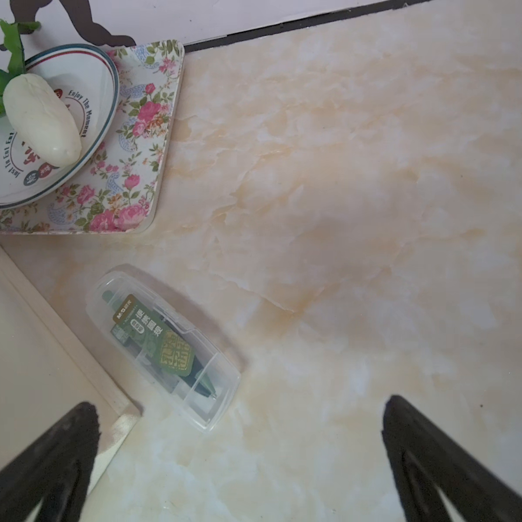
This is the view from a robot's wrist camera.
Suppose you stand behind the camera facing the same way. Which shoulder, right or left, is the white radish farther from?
Right

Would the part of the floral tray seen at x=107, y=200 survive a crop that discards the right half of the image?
Yes

